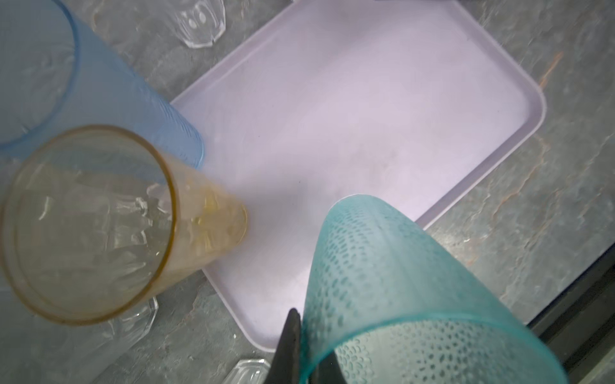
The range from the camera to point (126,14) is 270 millimetres.
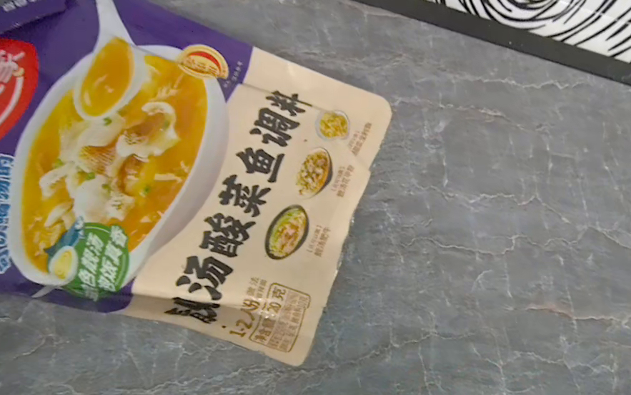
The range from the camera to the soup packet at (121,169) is 250 millimetres.
